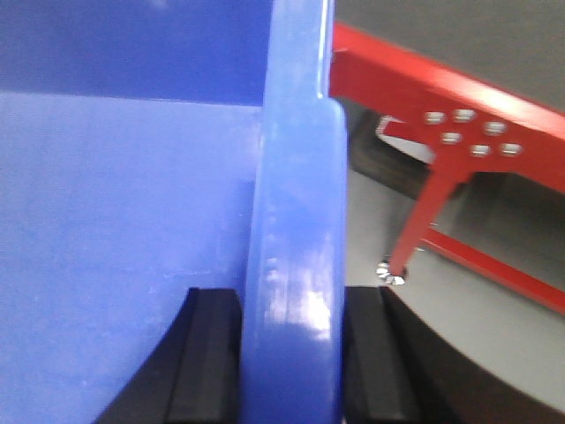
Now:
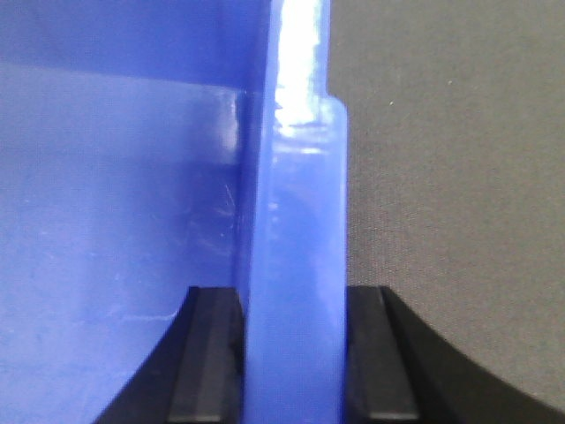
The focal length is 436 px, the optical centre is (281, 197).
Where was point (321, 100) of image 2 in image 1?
moved
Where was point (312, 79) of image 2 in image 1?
moved
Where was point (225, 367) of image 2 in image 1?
on the gripper
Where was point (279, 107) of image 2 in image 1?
[288, 35]
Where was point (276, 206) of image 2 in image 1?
moved
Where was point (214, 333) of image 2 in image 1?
on the gripper
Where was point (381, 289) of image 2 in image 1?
on the gripper
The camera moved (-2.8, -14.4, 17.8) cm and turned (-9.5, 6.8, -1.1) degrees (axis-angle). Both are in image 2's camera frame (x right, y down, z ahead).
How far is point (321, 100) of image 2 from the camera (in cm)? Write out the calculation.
Same point in image 1: it moved, so can't triangulate
Depth: about 11.5 cm
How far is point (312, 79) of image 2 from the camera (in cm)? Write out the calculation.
Same point in image 1: it moved, so can't triangulate
Depth: about 11.9 cm
